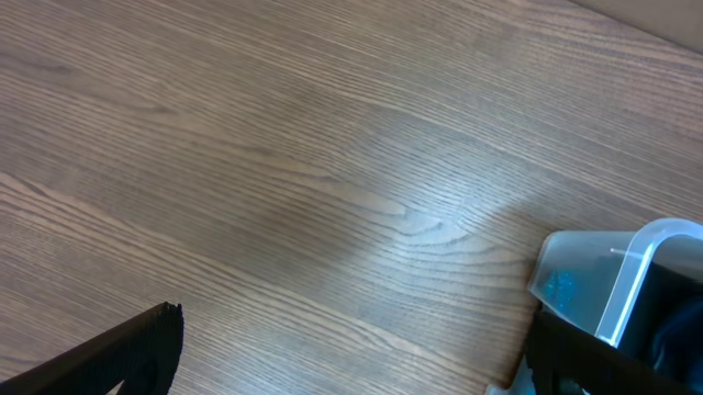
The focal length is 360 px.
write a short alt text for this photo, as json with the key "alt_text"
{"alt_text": "A wood-grain surface with a clear plastic bin at the lower right and two dark gripper fingers at the bottom edge."}
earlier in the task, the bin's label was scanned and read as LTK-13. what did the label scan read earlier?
The label scan read LTK-13.
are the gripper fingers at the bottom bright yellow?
no, they're black
Could you estimate how far the container seen at <615, 275> is from the camera?
Approximately 23.0 centimeters.
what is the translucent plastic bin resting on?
The translucent plastic bin is on a wood-grain surface.
